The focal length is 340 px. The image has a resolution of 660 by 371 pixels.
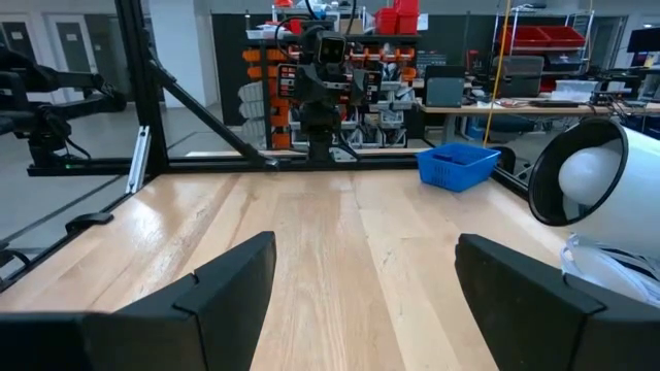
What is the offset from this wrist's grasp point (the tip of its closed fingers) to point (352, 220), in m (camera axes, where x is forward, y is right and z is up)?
(0.417, 0.022, -0.032)

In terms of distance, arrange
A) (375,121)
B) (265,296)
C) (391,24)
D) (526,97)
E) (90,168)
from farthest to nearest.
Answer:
(526,97), (375,121), (391,24), (90,168), (265,296)

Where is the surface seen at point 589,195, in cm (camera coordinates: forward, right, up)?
(31.0, 24.2, -0.7)

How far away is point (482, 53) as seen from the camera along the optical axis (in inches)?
164.23

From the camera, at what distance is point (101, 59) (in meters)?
4.600

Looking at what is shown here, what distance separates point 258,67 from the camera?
2685 millimetres

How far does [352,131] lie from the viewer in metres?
2.350

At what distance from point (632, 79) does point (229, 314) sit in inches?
221.27

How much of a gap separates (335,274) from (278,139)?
2.544 m

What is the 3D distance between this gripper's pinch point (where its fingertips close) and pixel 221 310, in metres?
0.054

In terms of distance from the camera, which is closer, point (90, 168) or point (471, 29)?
point (90, 168)

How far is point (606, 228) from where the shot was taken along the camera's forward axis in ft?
0.928

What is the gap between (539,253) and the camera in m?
0.433

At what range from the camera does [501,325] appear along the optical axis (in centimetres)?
8.0

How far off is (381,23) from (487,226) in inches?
77.95

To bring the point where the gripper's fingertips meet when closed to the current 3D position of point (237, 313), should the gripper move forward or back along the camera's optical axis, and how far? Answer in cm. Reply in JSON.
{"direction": "back", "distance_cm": 3.4}

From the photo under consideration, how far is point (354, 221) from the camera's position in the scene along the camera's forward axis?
0.526 m

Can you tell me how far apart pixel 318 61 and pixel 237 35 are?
4.161m

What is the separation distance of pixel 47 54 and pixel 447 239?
5906 mm

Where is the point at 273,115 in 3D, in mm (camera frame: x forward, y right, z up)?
(2769, -478, 596)

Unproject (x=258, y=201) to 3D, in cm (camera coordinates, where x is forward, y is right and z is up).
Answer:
(59.8, -13.1, -2.4)

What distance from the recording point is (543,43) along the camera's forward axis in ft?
12.798

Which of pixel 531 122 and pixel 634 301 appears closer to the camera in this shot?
pixel 634 301

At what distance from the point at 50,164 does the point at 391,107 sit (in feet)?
6.303

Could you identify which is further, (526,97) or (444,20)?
(444,20)

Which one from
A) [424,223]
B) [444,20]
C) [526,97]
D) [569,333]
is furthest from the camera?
[444,20]

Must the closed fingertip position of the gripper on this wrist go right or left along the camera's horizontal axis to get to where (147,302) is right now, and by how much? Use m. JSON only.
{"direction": "left", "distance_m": 0.045}
